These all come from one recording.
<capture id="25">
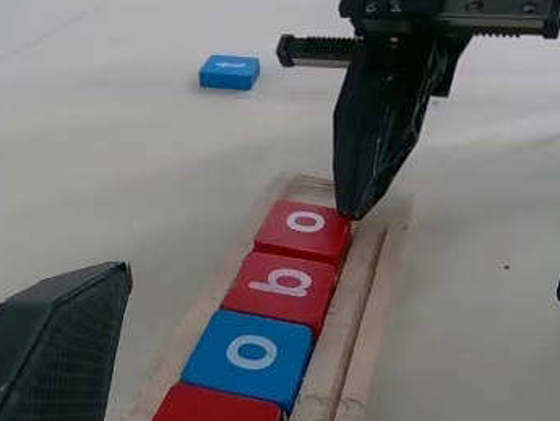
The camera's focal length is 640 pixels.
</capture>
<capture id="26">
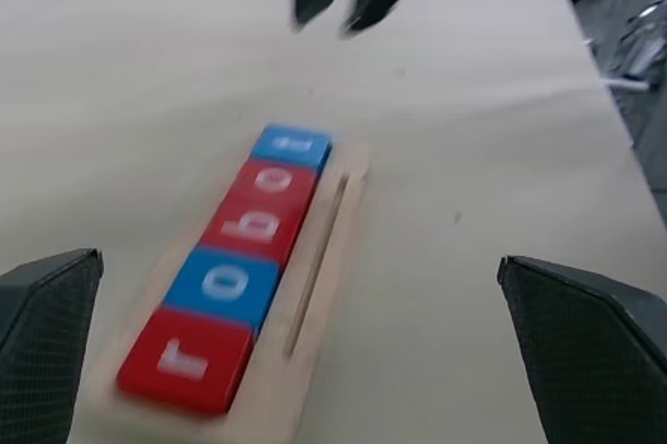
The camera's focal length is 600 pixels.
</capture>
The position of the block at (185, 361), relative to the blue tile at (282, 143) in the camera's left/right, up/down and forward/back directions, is 0.031 metres to the left, 0.079 metres down and 0.101 metres back.
